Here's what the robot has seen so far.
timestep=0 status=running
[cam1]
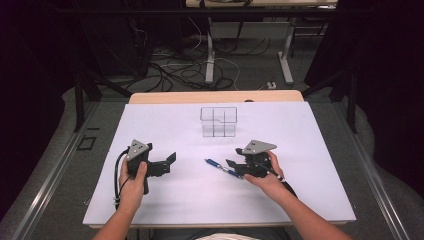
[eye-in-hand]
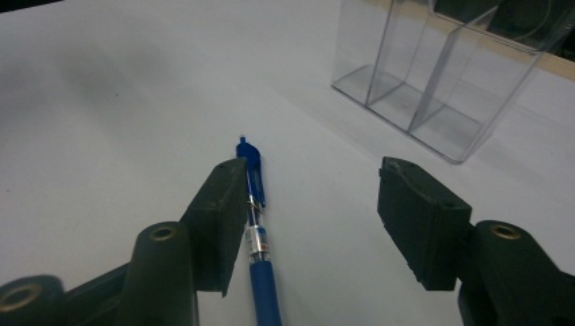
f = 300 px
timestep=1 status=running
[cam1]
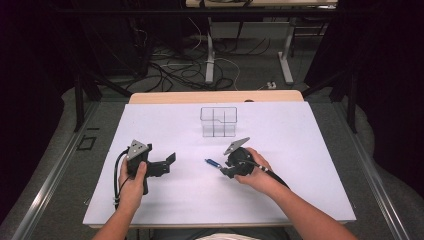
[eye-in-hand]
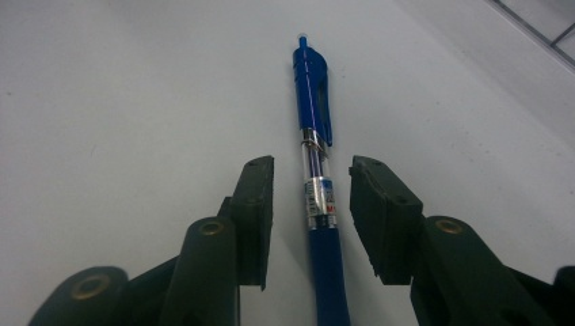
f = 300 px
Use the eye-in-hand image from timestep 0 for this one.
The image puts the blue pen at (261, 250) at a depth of 15.5 centimeters.
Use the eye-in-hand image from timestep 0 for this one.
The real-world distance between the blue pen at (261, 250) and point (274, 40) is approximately 24.6 centimeters.
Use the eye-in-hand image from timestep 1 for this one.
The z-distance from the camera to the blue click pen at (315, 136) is 12.7 centimeters.
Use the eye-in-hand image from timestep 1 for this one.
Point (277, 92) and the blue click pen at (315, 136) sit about 3.3 centimeters from each other.
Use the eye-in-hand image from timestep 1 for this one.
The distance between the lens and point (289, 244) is 12.1 centimeters.
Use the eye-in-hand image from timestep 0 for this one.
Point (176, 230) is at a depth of 6.7 centimeters.
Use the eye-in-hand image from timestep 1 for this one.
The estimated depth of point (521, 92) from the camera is 13.8 centimeters.
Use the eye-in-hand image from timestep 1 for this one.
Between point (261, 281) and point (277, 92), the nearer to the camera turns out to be point (261, 281).
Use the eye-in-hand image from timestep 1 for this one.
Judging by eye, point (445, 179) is 12.7 centimeters from the camera.
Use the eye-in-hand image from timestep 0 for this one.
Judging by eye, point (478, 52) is 16.0 centimeters from the camera.
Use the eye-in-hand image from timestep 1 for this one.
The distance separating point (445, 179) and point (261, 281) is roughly 9.4 centimeters.
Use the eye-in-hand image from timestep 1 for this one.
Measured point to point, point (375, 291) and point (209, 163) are 8.8 centimeters apart.
